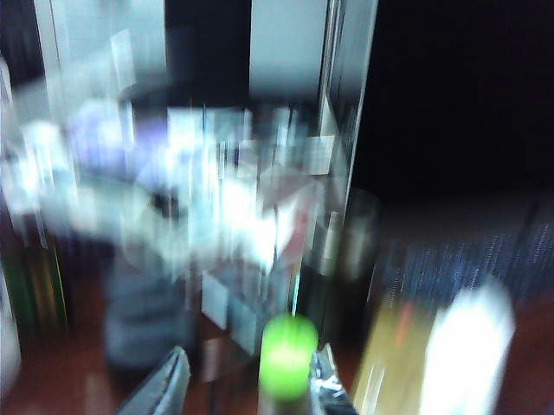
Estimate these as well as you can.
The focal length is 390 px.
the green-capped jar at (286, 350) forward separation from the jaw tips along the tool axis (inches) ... 7.4
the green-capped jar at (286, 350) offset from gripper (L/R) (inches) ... right 0.4
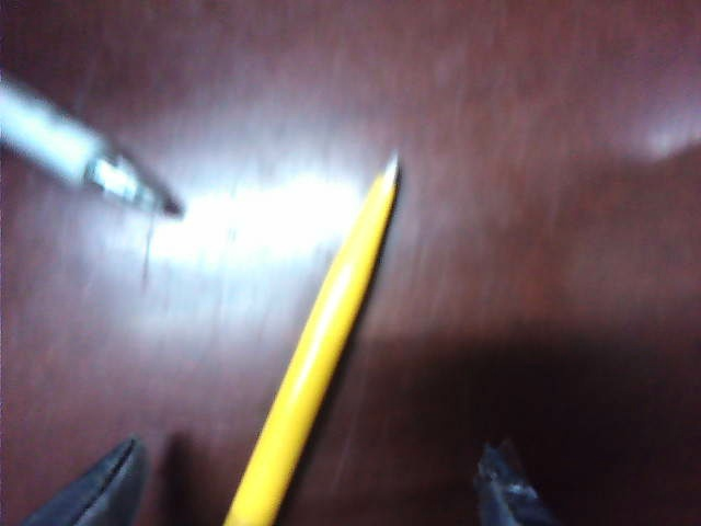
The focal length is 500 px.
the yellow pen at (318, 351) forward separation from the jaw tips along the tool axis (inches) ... 0.6
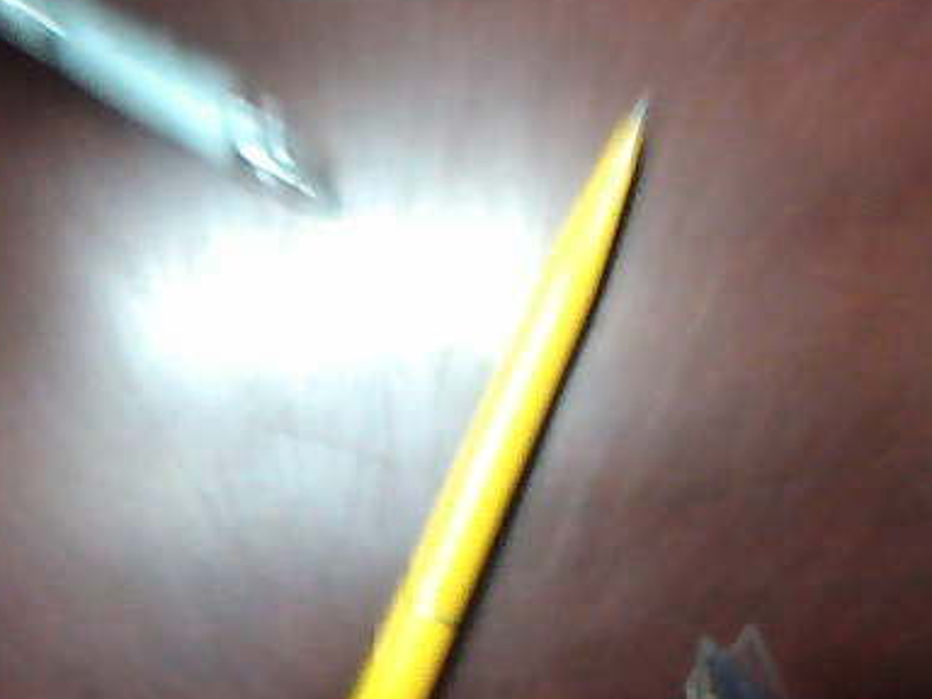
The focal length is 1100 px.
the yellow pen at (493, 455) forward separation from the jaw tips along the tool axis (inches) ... 2.4
